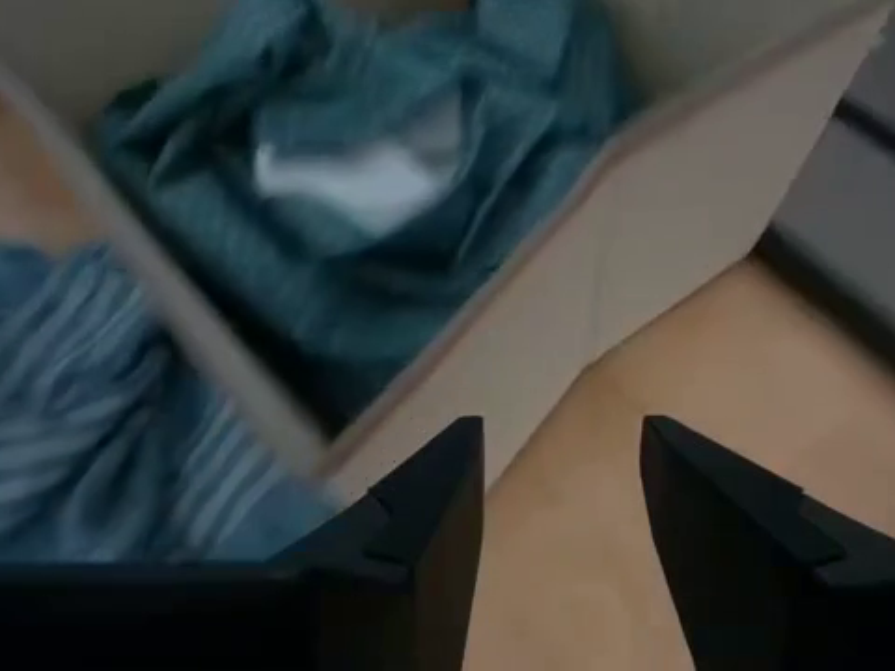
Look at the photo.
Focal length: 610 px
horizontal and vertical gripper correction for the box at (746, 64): right 7.3 cm, up 7.2 cm
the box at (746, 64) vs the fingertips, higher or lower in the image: higher
